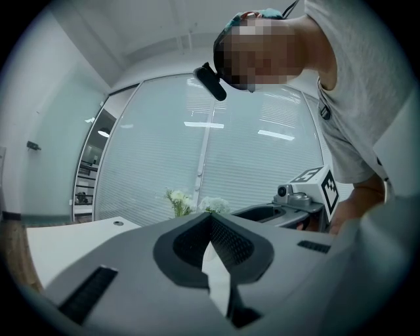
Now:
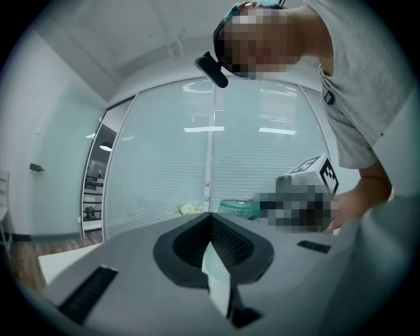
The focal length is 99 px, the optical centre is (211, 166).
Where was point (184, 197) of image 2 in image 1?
[175, 188]
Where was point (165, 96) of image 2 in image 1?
[169, 88]
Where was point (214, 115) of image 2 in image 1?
[213, 112]
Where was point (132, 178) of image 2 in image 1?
[127, 165]
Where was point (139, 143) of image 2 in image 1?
[137, 132]
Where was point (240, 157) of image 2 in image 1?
[235, 155]
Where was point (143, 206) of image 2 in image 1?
[135, 194]
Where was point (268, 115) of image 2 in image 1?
[267, 118]
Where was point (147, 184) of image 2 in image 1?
[141, 172]
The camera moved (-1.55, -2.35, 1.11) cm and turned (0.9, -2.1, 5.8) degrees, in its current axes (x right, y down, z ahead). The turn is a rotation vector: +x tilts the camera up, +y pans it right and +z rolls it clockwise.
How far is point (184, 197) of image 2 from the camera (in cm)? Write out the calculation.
In image 1: (175, 188)
Lens distortion: small
With the camera's turn undone = (175, 188) rotated by (-0.9, 2.1, -5.8) degrees = (181, 193)
Parallax in y = 193 − 197 = -4 px, too small to triangulate
Depth by eye ≈ 64.9 cm
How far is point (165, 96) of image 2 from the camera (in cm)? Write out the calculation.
In image 1: (169, 88)
Lens distortion: too large to triangulate
Depth by eye ≈ 95.6 cm
